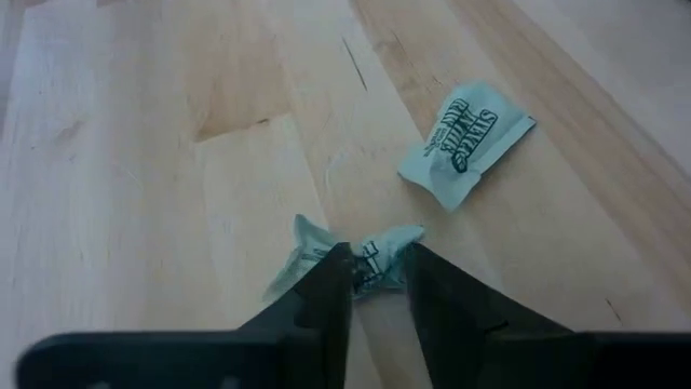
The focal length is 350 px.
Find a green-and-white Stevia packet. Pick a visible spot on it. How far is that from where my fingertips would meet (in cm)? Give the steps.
Where the fingertips would meet: pixel (381, 259), depth ≈ 11.0 cm
Green-and-white Stevia packet: pixel (483, 123), depth ≈ 13.1 cm
Forward = object depth − fingertip depth = 13.1 − 11.0 = 2.1 cm
Right of the fingertips ≈ 4.0 cm
Down from the fingertips ≈ -4.7 cm
Total distance = √(forward² + right² + down²) = √(2.1² + 4.0² + (-4.7)²) = 6.5 cm
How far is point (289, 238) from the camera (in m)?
0.123
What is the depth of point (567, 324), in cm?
10.2
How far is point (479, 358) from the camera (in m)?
0.060
